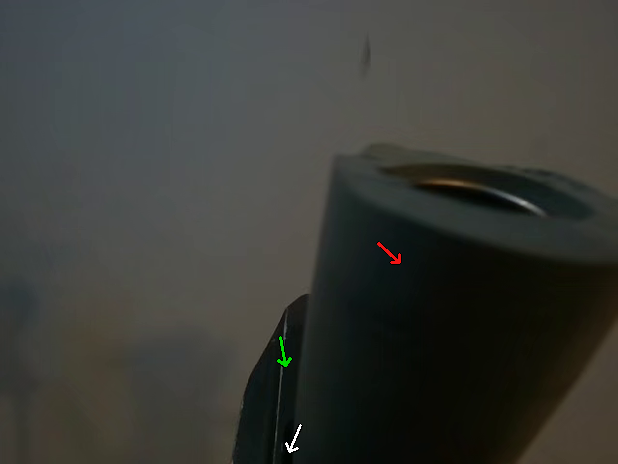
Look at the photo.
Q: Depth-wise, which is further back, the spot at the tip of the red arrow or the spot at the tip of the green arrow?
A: the spot at the tip of the red arrow
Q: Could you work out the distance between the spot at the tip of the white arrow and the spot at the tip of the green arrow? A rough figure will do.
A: 15 mm
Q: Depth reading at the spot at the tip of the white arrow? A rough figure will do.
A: 67 mm
